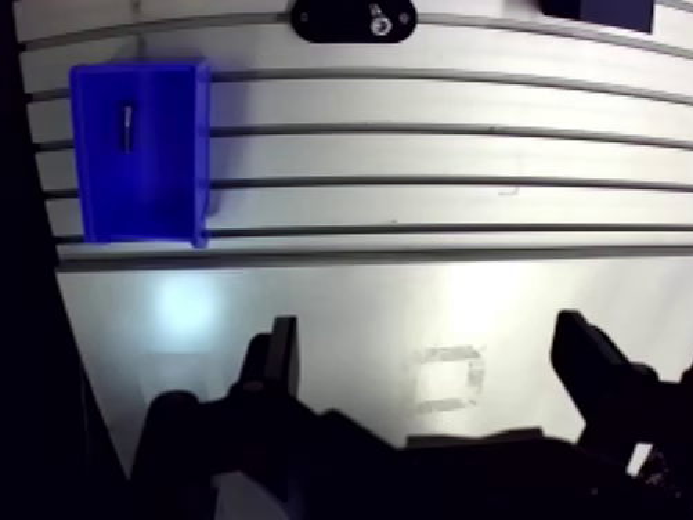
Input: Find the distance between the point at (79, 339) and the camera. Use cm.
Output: about 52.9 cm
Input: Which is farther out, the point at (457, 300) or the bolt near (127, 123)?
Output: the point at (457, 300)
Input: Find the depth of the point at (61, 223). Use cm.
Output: about 47.8 cm
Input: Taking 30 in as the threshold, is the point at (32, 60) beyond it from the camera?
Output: no
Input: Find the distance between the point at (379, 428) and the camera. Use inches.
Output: about 24.9 in
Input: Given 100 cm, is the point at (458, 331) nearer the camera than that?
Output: yes
